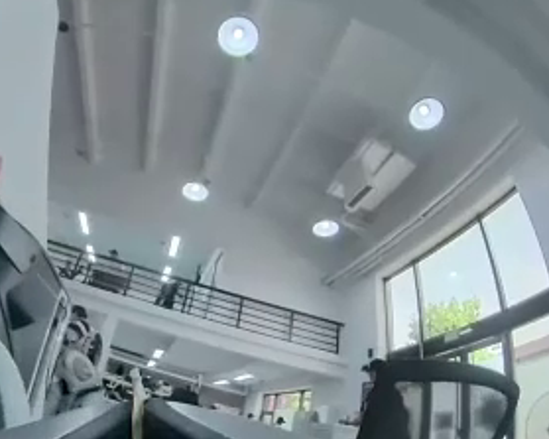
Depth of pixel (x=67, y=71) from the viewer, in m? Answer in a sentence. Seen from the camera, pixel (x=67, y=71) lies at a depth of 4.502 meters.
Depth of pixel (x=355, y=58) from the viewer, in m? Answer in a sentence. Seen from the camera, pixel (x=355, y=58) lies at a depth of 4.645 meters.
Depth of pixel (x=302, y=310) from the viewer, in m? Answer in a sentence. Seen from the camera, pixel (x=302, y=310) lies at a depth of 6.603 meters.
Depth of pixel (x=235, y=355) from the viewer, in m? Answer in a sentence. Seen from the camera, pixel (x=235, y=355) lies at a depth of 5.798 meters.
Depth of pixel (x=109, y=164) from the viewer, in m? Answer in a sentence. Seen from the camera, pixel (x=109, y=164) lies at a depth of 6.457 meters.
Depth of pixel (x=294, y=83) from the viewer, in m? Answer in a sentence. Seen from the camera, pixel (x=294, y=83) lies at a depth of 5.127 meters.
